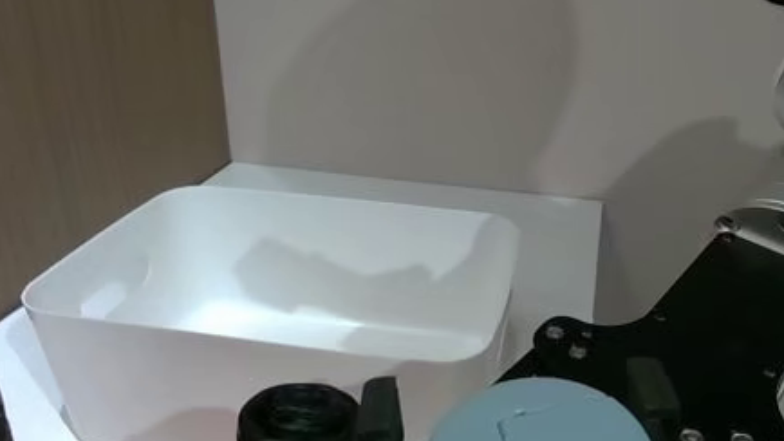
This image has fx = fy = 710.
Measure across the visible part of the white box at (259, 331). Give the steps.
Real size: about 27.9 cm
Endpoints: (28, 310), (499, 354)
Size in pixels = sqrt((499 - 28)^2 + (354 - 310)^2) = 473 px
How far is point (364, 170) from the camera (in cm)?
90.2
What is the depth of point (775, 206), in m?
0.25
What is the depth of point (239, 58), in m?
0.88
